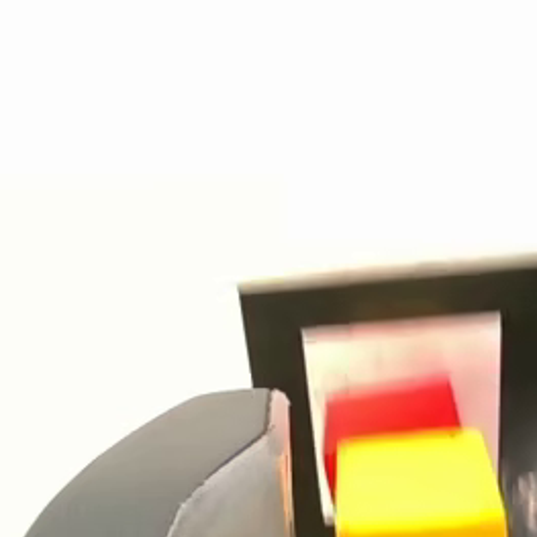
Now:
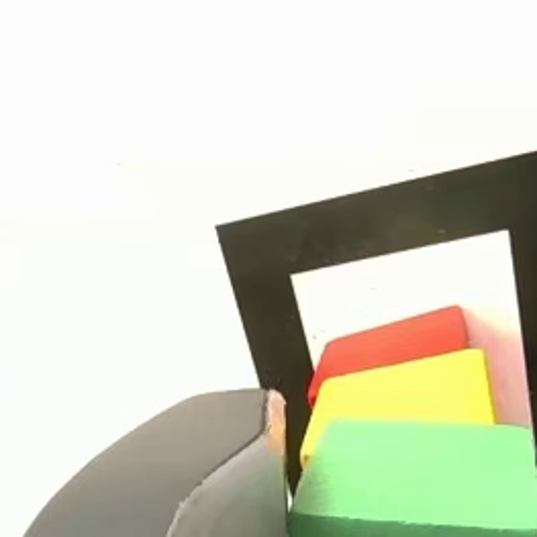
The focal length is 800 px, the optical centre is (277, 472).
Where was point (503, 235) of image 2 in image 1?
[495, 315]
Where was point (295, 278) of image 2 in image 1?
[305, 333]
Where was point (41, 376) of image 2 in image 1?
[47, 399]
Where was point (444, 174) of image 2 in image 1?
[452, 261]
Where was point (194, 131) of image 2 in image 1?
[229, 196]
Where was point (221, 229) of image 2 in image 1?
[243, 291]
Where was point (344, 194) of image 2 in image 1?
[360, 268]
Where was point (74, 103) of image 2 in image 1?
[115, 155]
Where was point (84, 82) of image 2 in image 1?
[128, 138]
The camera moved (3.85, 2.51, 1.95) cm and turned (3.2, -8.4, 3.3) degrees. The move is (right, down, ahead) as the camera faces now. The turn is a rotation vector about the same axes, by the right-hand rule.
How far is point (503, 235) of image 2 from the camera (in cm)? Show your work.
In image 1: (495, 315)
Lens distortion: small
With the camera's turn undone = (495, 315) rotated by (-3.2, 8.4, -3.3) degrees = (615, 338)
Parallax in x = 615 - 503 = 112 px
Pixels from centre = 615 - 277 = 338 px
Depth = (focal length * move right - pixels from centre * move ahead) / parallax = (800 * 3.85 - 338 * 1.95) / 112 = (3080 - 659.1) / 112 = 2420.9 / 112 = 21.6 cm
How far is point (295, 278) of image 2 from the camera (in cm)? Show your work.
In image 1: (305, 333)
Lens distortion: small
With the camera's turn undone = (305, 333) rotated by (-3.2, 8.4, -3.3) degrees = (416, 372)
Parallax in x = 416 - 295 = 121 px
Pixels from centre = 416 - 277 = 139 px
Depth = (focal length * move right - pixels from centre * move ahead) / parallax = (800 * 3.85 - 139 * 1.95) / 121 = (3080 - 271.05) / 121 = 2808.95 / 121 = 23.2 cm
